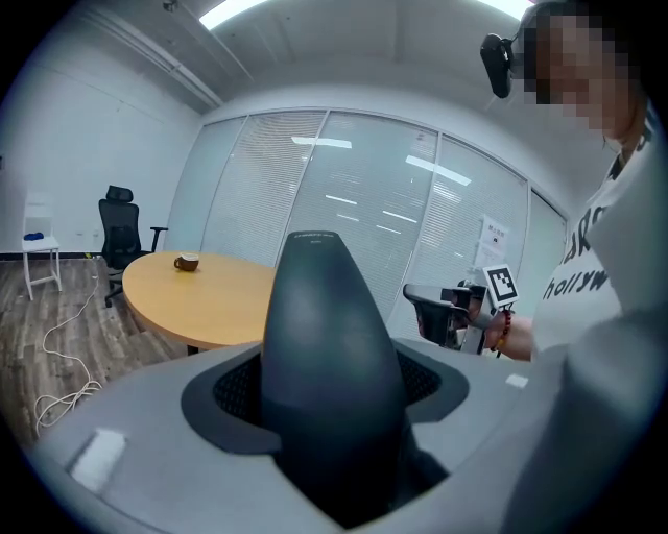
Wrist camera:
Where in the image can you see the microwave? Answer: microwave not found
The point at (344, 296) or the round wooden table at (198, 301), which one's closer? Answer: the point at (344, 296)
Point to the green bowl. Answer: no green bowl in view
